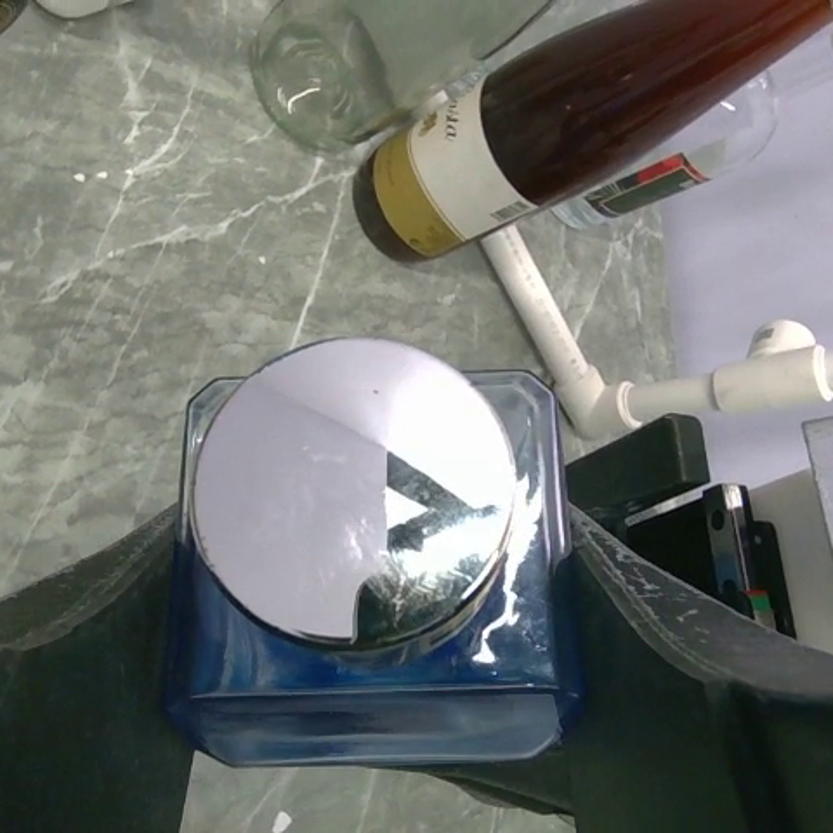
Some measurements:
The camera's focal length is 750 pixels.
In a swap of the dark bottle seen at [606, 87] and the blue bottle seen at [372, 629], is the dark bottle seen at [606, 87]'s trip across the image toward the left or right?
left

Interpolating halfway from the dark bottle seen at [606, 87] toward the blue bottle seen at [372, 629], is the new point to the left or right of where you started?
left

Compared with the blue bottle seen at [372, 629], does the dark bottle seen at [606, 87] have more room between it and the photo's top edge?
no

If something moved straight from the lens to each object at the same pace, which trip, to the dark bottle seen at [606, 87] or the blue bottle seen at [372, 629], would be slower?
the dark bottle

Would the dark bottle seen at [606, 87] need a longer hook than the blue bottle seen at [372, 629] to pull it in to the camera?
yes

